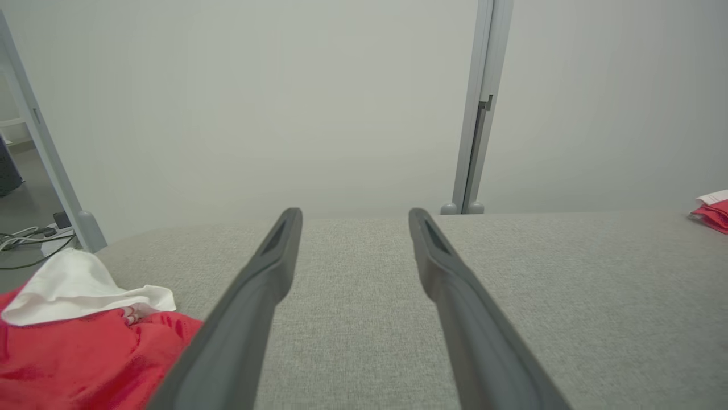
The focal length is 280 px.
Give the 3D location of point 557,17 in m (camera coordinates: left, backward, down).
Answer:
(-0.374, -0.522, -0.356)

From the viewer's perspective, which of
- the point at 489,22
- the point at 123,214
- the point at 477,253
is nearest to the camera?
the point at 477,253

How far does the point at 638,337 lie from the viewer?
0.679 ft

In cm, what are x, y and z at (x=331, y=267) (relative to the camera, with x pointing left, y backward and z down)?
(3.5, -29.5, 7.2)

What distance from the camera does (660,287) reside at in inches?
9.96

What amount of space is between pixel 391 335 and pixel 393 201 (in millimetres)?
488

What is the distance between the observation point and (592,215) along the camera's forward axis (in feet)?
1.31

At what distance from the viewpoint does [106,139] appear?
608 mm

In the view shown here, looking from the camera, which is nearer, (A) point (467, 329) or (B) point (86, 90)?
(A) point (467, 329)

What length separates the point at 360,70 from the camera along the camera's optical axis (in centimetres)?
55.9

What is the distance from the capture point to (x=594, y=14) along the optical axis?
0.52 metres

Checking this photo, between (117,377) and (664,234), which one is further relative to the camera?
(664,234)

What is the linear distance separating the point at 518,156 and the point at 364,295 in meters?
0.56

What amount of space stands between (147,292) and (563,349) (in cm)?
33.9

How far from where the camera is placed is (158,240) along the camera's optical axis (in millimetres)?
375

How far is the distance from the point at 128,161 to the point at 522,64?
2.950 feet

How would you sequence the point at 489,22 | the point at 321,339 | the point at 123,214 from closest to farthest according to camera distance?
the point at 321,339 → the point at 489,22 → the point at 123,214

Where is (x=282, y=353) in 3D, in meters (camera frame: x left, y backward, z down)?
(0.062, -0.207, 0.115)

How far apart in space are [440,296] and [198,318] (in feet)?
0.80

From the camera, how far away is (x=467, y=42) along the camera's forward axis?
0.54 metres

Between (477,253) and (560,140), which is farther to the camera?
(560,140)

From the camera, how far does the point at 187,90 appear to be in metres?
0.57

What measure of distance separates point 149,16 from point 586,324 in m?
0.80
